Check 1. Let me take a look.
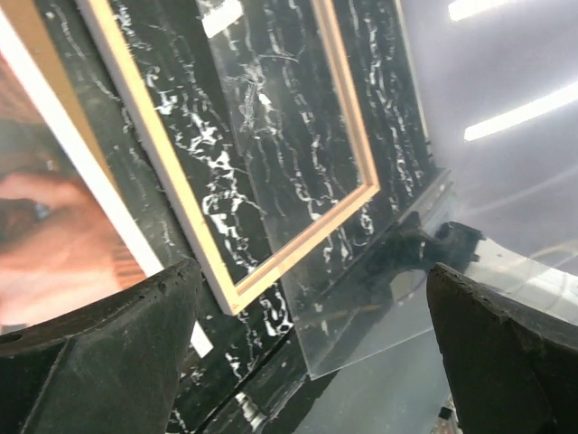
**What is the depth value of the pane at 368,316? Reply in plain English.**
Estimated at 26.0 inches.

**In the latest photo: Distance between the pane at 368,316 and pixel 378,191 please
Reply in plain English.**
8.6 inches

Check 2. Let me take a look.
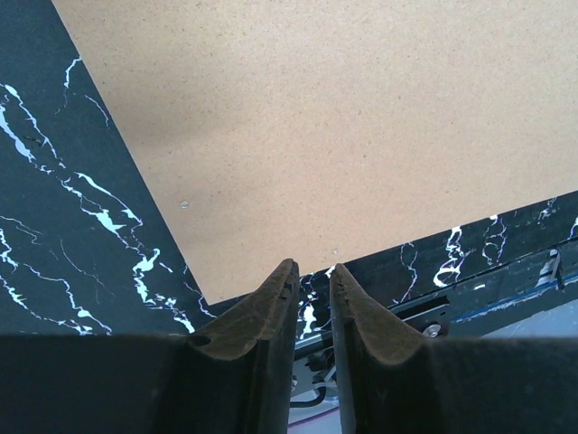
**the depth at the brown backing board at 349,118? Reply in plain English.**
The depth is 8.3 inches.

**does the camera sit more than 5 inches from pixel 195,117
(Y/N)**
Y

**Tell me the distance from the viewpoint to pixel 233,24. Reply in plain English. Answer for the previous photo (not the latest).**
That's 17.9 inches.

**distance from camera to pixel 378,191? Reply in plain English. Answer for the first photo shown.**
Somewhere near 26.7 inches.

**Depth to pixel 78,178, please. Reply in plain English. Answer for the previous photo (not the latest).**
13.4 inches, roughly.

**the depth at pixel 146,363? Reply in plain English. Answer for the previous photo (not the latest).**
I'd estimate 4.2 inches.

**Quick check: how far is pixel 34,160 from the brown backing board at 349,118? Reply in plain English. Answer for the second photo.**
The distance is about 6.1 inches.

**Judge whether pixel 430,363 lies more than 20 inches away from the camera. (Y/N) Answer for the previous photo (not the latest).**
Y

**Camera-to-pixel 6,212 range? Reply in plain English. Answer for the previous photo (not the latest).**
Approximately 12.1 inches.

